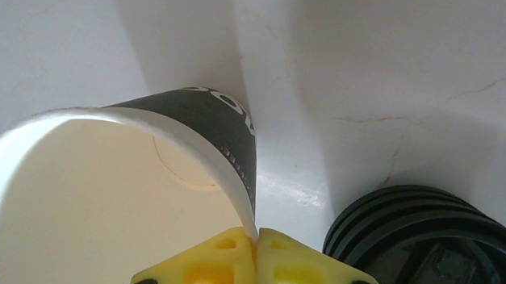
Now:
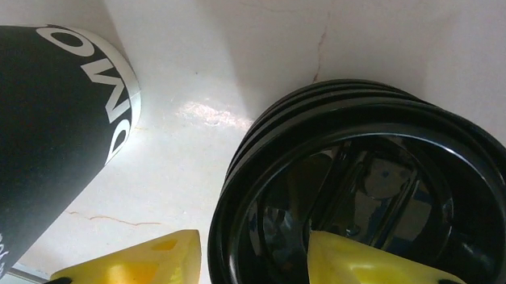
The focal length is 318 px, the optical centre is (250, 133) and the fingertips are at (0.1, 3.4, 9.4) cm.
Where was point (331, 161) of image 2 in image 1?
[411, 248]
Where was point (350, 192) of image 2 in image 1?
[426, 272]
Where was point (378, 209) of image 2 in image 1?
out of view
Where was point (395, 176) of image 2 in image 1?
[460, 263]
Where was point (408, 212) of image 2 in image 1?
out of view
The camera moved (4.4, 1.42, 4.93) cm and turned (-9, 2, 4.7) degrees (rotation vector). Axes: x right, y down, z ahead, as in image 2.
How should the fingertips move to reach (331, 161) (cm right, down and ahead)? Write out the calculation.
Match in image 1: (411, 248)
Lens distortion: small
Without the rotation = (411, 248) rotated by (9, -2, -4.7) degrees = (398, 181)
Shift in x = 398 - 331 = 67 px
Pixels from centre = 398 - 250 = 148 px
Depth = (focal length * move right - pixels from centre * move ahead) / shift = (318 * 4.4 - 148 * 4.93) / 67 = (1399.2 - 729.64) / 67 = 669.56 / 67 = 10.0 cm
Right of the camera = (x - centre x) * depth / focal length = (331 - 250) * 10.0 / 318 = 2.5 cm
Down from the camera = (y - centre y) * depth / focal length = (161 - 133) * 10.0 / 318 = 0.9 cm
From the fingertips = (right, down, depth) - fingertips = (2.5, 0.9, 10.0) - (0.1, 3.4, 9.4) = (2.4, -2.5, 0.6) cm
Between the fingers? no
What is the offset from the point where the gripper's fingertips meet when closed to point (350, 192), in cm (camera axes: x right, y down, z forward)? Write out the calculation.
Match in image 1: (426, 272)
Lens distortion: small
Without the rotation = (426, 272) rotated by (9, -2, -4.7) degrees = (412, 201)
Shift in x = 412 - 350 = 62 px
Pixels from centre = 412 - 250 = 162 px
Depth = (focal length * move right - pixels from centre * move ahead) / shift = (318 * 4.4 - 162 * 4.93) / 62 = (1399.2 - 798.66) / 62 = 600.54 / 62 = 9.7 cm
Right of the camera = (x - centre x) * depth / focal length = (350 - 250) * 9.7 / 318 = 3.1 cm
Down from the camera = (y - centre y) * depth / focal length = (192 - 133) * 9.7 / 318 = 1.8 cm
From the fingertips = (right, down, depth) - fingertips = (3.1, 1.8, 9.7) - (0.1, 3.4, 9.4) = (3.0, -1.6, 0.3) cm
Between the fingers? maybe
